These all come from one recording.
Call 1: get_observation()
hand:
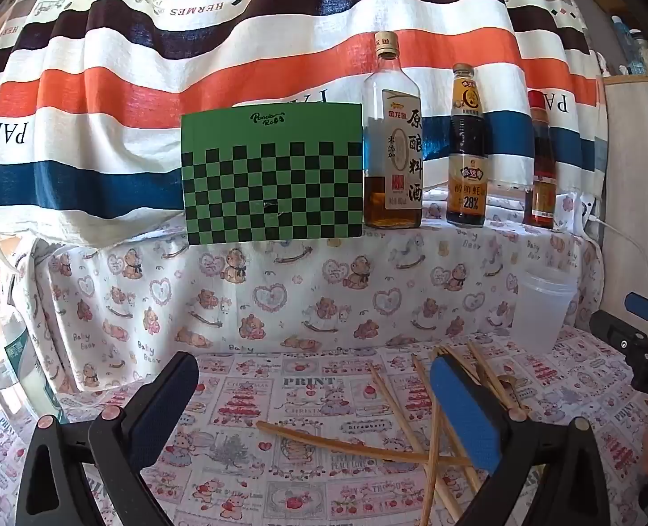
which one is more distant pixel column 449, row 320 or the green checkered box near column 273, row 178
Pixel column 449, row 320.
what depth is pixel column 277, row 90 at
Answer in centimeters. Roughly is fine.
32 cm.
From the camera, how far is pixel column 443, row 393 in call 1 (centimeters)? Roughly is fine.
9 cm.
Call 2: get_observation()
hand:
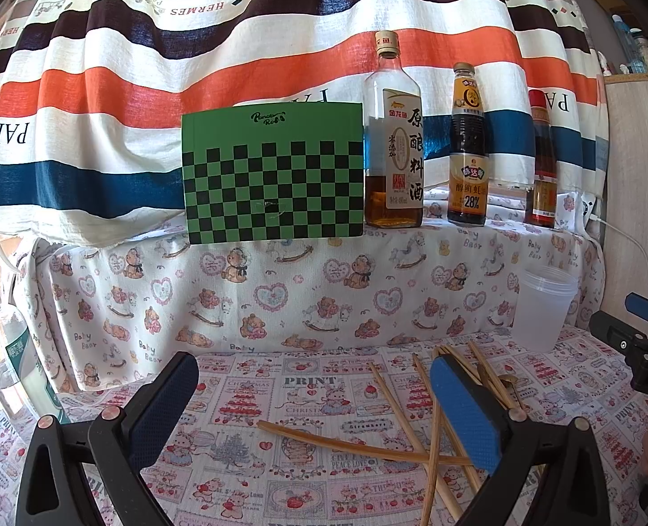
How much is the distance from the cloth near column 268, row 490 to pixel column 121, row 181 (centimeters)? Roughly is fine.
35 cm.
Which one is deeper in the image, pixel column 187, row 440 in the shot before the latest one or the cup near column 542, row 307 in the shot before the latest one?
The cup near column 542, row 307 in the shot before the latest one.
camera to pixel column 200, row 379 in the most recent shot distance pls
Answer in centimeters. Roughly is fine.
26 cm.
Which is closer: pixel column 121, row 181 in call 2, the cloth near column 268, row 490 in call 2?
The cloth near column 268, row 490 in call 2.
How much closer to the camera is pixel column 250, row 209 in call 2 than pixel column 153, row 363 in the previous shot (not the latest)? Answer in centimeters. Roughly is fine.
4 cm.
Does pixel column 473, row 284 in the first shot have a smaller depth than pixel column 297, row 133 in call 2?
No.
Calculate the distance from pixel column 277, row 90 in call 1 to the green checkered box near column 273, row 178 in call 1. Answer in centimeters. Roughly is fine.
18 cm.
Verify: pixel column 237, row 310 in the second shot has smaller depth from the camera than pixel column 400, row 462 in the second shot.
No.
